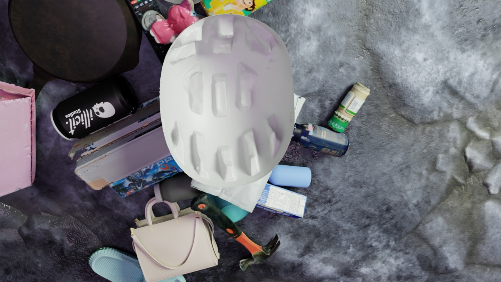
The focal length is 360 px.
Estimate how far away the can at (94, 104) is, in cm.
69.6
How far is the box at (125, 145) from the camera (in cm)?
70.0
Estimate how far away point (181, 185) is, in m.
0.778
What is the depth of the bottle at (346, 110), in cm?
77.6
